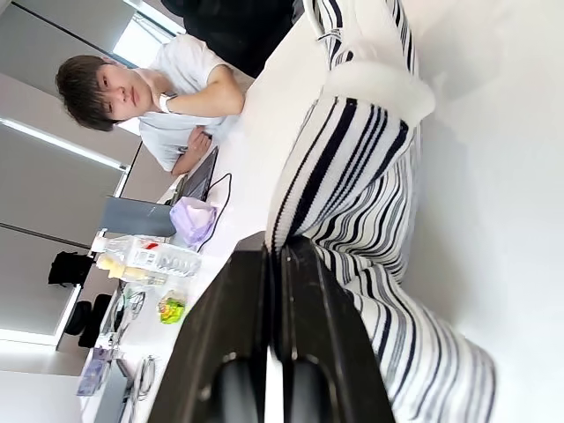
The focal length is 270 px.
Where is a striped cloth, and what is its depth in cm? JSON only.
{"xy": [351, 153], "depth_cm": 8.0}
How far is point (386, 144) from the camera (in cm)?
8.4
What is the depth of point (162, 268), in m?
0.58
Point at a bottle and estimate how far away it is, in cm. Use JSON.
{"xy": [150, 255], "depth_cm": 57.6}
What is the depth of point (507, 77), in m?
0.23
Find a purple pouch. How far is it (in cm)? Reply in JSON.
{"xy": [192, 216], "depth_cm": 65.6}
